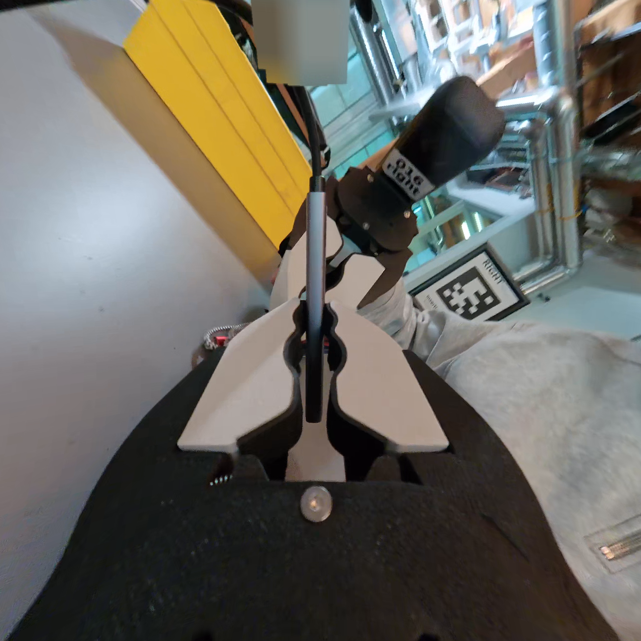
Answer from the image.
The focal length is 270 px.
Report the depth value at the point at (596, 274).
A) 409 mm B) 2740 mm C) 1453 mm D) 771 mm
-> B
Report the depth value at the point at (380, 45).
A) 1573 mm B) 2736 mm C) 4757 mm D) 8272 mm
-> C
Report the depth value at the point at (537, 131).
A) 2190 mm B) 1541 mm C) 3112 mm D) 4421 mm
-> A
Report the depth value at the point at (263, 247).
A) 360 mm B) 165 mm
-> A
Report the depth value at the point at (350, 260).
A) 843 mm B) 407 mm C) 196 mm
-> C
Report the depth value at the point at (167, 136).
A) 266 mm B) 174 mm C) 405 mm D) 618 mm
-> A
